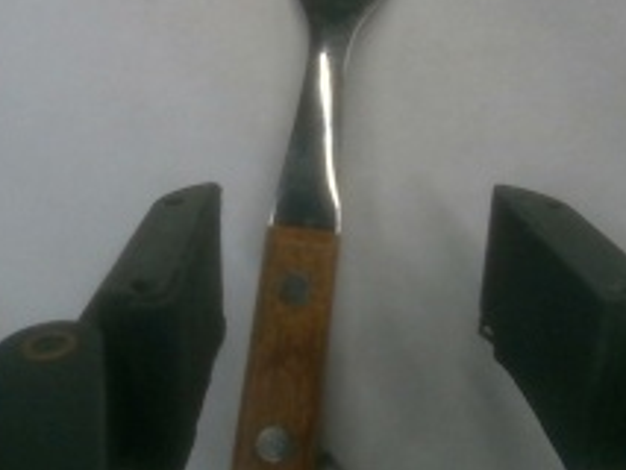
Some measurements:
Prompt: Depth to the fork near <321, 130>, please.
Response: around 5.0 inches

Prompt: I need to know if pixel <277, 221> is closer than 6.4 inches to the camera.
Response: yes

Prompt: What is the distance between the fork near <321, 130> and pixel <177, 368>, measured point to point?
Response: around 2.6 inches

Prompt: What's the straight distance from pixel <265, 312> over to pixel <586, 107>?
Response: around 2.9 inches

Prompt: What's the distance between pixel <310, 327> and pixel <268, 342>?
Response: around 0.3 inches

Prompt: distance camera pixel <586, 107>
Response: around 4.8 inches

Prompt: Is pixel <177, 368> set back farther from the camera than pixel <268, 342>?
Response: no

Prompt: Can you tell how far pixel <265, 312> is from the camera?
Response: around 4.5 inches

